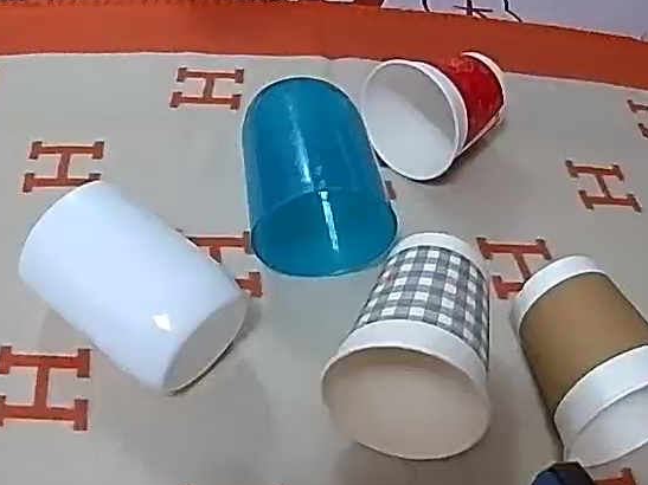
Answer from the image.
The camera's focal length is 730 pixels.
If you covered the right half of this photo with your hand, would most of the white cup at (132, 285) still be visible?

Yes

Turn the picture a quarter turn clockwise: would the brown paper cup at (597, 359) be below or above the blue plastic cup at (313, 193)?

Below

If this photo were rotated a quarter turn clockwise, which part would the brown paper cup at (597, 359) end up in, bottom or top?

Bottom

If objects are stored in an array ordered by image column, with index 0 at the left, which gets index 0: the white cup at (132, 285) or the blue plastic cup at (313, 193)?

The white cup

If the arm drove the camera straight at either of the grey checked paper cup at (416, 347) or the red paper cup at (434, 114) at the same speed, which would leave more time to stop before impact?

The red paper cup

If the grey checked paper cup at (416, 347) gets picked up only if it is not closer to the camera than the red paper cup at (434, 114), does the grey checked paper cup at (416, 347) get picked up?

No

